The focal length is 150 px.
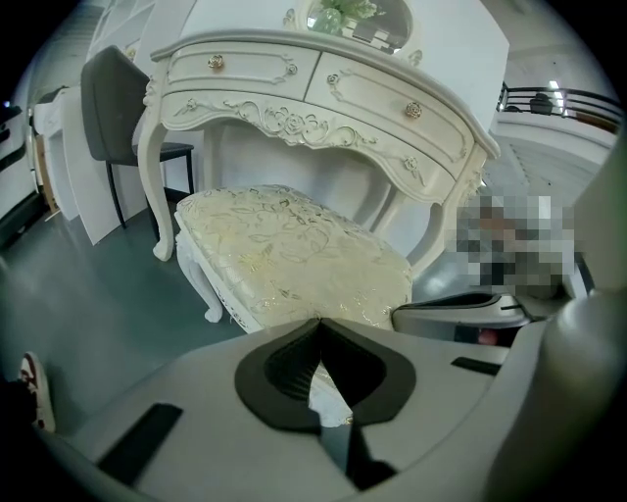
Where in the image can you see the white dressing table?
[322,87]

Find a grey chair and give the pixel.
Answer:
(112, 98)

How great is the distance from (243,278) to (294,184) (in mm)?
695

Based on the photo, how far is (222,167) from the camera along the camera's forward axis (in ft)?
2.165

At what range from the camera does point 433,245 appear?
36.2 centimetres

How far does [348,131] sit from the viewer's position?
242mm

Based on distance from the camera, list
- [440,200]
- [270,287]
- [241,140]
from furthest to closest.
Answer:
[241,140]
[440,200]
[270,287]

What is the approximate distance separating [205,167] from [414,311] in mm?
916

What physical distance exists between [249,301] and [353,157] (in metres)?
0.728

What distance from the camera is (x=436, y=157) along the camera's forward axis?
228mm

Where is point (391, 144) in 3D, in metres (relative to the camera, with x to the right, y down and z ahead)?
(0.150, -0.207, 0.240)

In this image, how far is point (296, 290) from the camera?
4.98 inches

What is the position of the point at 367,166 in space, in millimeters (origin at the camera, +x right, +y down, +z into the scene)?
(250, -397, 639)

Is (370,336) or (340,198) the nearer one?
(370,336)

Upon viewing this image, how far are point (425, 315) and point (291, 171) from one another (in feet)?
2.478

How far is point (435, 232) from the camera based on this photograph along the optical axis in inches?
13.97

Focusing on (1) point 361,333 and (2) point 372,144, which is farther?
(2) point 372,144

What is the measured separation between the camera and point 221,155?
618 mm

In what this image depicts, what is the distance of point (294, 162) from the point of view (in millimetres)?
649
